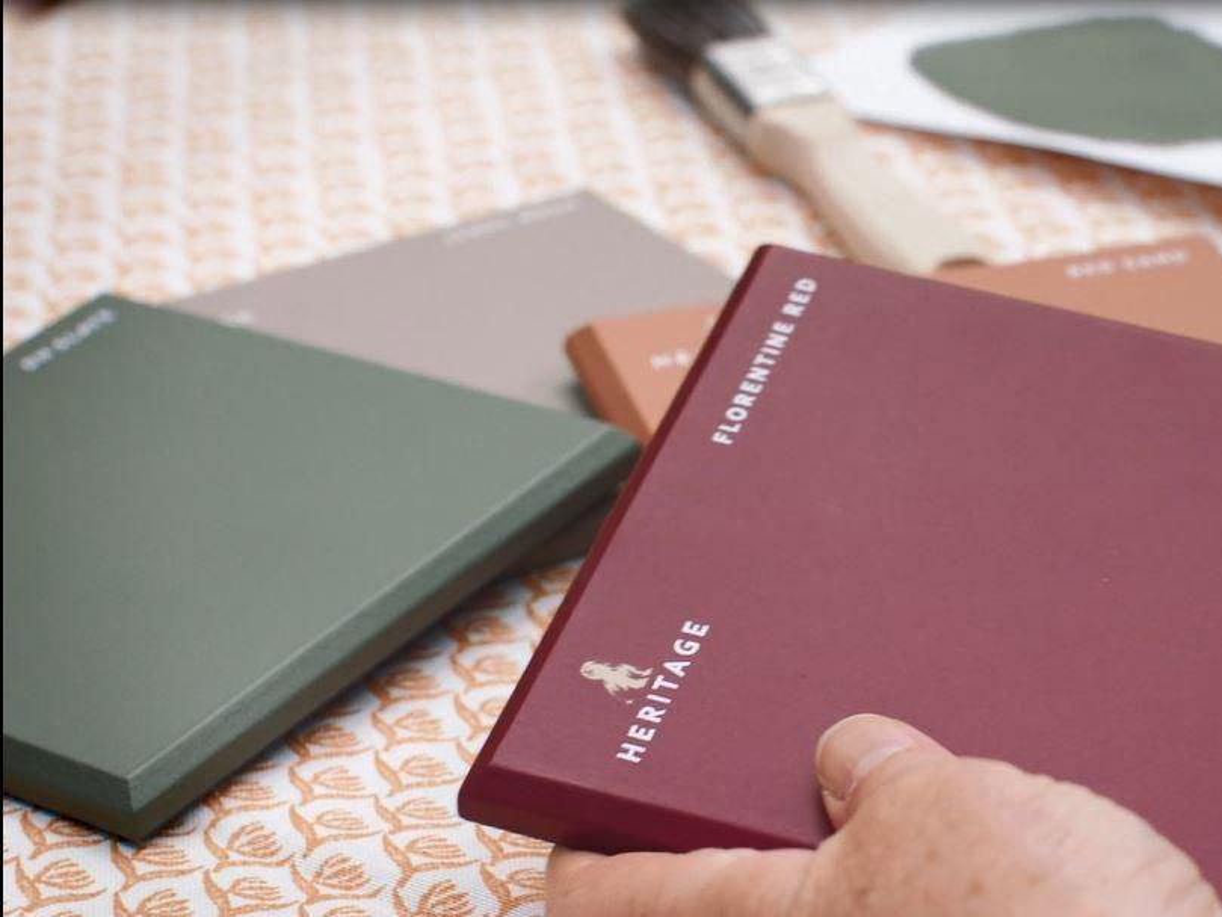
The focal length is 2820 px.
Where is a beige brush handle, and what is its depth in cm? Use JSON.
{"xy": [855, 189], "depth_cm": 61.2}
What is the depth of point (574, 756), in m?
0.421
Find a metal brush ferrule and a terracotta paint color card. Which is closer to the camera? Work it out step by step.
Metal brush ferrule: pixel (762, 73), depth ≈ 64.9 cm
Terracotta paint color card: pixel (1070, 281), depth ≈ 55.1 cm
Depths: 55.1 < 64.9
Closer to the camera: terracotta paint color card
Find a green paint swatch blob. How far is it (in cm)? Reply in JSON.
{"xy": [1120, 82], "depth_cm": 66.8}
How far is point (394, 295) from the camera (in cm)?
56.9
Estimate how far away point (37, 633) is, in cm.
47.4
